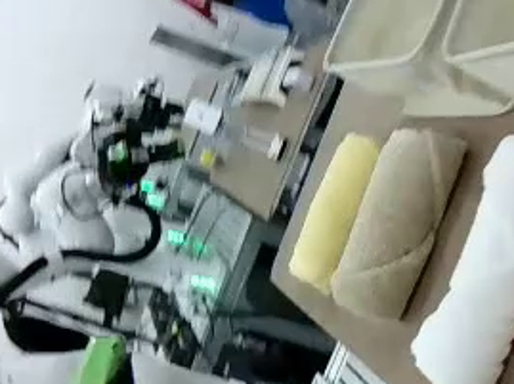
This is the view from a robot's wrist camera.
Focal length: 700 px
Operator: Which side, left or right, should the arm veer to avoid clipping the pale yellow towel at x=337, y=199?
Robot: left
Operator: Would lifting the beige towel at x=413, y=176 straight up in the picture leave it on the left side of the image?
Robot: no
